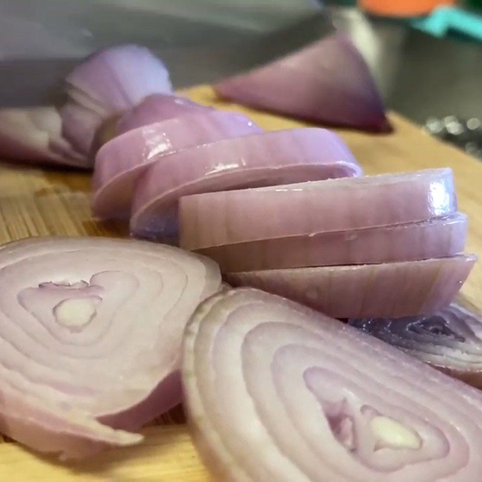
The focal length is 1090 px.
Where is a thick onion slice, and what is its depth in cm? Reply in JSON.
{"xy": [315, 206], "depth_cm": 16.6}
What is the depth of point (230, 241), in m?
0.170
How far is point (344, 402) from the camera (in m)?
0.147
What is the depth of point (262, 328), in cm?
15.3
